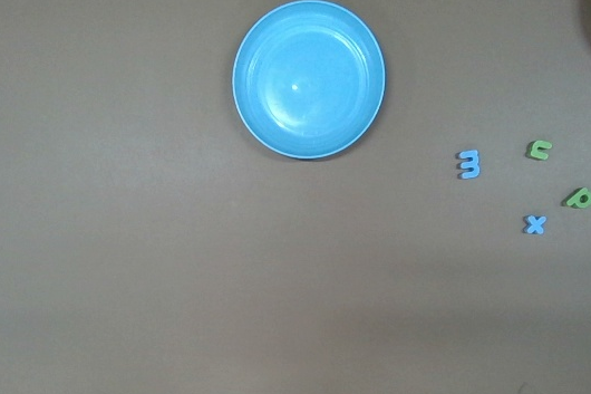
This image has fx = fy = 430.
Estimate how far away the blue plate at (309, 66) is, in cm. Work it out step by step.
Physical size: about 19.8 cm
Opposite edges: (232, 79), (384, 79)
Size in pixels = 384 - 232 = 152 px
Distance from the camera = focal length * physical size / size in pixels = 430 * 19.8 / 152 = 56.0 cm
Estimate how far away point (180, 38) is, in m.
0.586
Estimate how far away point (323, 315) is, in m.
0.630
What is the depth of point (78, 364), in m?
0.661
